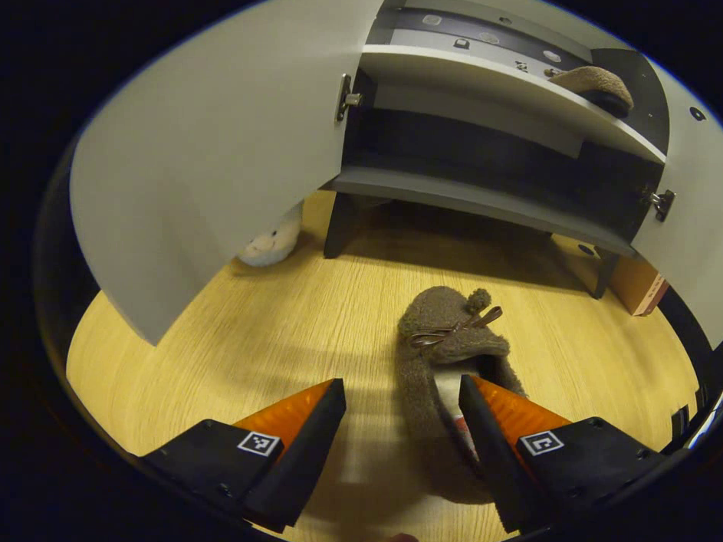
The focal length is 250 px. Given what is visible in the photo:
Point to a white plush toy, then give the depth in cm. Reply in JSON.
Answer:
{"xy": [268, 242], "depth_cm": 28.7}

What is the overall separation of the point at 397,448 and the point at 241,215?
216 mm

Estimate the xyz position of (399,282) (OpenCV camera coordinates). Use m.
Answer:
(0.049, 0.017, 0.309)

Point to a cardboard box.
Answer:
[636,283]

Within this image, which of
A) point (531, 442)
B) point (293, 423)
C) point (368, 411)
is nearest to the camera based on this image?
point (531, 442)

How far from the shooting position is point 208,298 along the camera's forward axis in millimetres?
263

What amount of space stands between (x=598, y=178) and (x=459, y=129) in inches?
13.87

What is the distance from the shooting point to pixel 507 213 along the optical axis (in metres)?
0.241

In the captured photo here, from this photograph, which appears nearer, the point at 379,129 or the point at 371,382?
the point at 371,382

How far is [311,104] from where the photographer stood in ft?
0.489

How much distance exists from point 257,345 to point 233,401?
7.0 cm

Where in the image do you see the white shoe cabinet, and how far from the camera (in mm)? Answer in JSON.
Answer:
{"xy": [478, 95], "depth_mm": 355}

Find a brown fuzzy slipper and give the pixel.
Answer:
(440, 356)

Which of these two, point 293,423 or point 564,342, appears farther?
point 564,342

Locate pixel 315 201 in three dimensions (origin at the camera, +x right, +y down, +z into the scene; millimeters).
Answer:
(-103, -170, 508)

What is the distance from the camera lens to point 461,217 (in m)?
0.492

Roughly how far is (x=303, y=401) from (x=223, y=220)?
0.120 metres

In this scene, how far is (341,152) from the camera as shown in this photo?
248 millimetres

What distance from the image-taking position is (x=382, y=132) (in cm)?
46.0

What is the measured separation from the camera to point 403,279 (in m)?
0.314

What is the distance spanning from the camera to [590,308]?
0.268m
